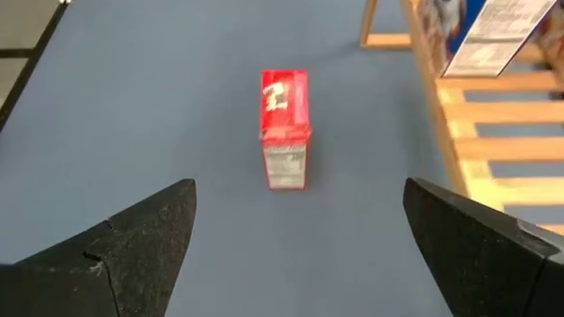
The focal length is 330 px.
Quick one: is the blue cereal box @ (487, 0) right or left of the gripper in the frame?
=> Right
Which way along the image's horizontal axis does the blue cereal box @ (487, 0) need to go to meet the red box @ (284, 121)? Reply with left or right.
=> Left
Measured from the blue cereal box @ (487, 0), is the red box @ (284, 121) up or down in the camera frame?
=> Down
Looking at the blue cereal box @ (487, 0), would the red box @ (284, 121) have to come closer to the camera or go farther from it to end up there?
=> Closer
